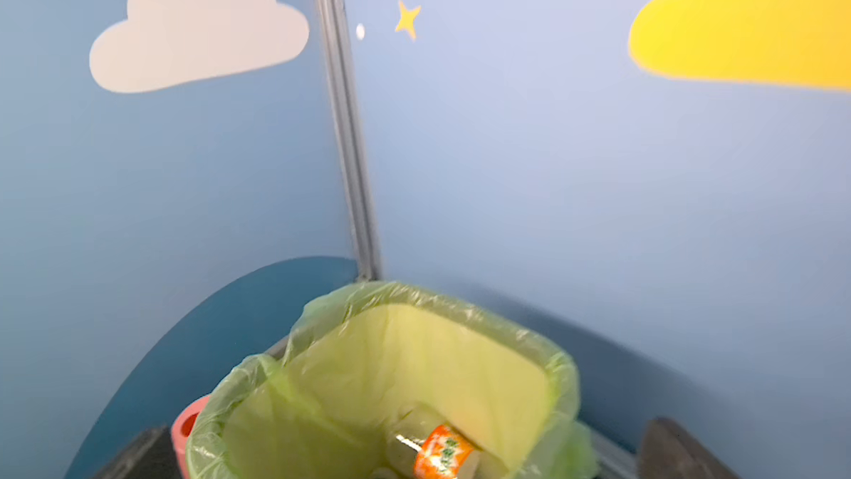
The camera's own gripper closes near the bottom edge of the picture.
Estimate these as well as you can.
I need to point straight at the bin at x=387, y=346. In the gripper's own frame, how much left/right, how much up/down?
Move 0.1 centimetres left and 29.3 centimetres down.
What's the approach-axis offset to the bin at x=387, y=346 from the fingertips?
Around 31.7 centimetres forward.
